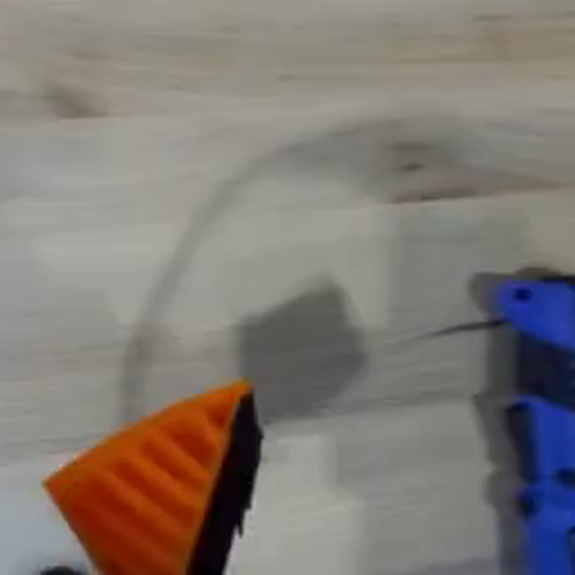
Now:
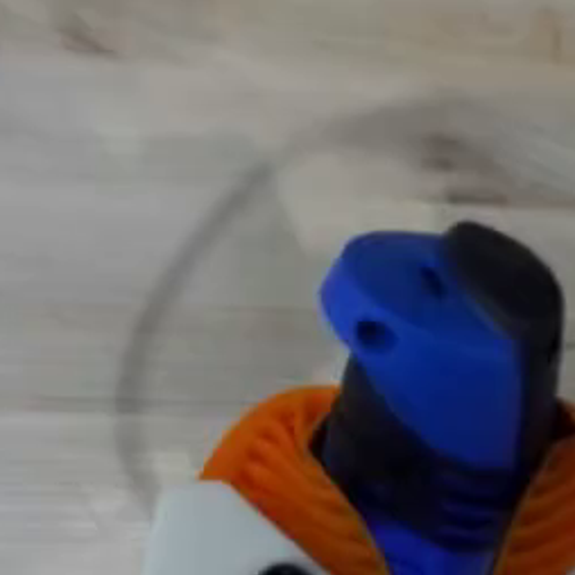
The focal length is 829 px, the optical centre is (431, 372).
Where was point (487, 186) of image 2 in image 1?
[456, 181]
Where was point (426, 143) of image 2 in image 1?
[392, 151]
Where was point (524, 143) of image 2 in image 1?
[483, 138]
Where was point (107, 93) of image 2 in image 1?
[98, 150]
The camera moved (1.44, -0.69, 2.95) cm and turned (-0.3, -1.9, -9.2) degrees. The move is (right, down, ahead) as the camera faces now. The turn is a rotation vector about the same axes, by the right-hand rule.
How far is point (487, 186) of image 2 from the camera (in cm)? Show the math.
Match in image 1: (456, 181)
Lens distortion: small
Without the rotation = (456, 181) rotated by (0.3, 1.9, 9.2) degrees = (514, 185)
Disparity in x = 514 - 487 = 27 px
Pixels from centre = 514 - 431 = 83 px
Depth = (focal length * move right - pixels from centre * move ahead) / disparity = (829 * 1.44 - 83 * 2.95) / 27 = (1193.76 - 244.85) / 27 = 948.91 / 27 = 35.1 cm
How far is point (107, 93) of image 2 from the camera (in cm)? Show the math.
Match in image 1: (98, 150)
Lens distortion: small
Without the rotation = (98, 150) rotated by (0.3, 1.9, 9.2) degrees = (168, 100)
Disparity in x = 168 - 107 = 61 px
Pixels from centre = 168 - 431 = -263 px
Depth = (focal length * move right - pixels from centre * move ahead) / disparity = (829 * 1.44 - (-263) * 2.95) / 61 = (1193.76 - (-775.85)) / 61 = 1969.61 / 61 = 32.3 cm
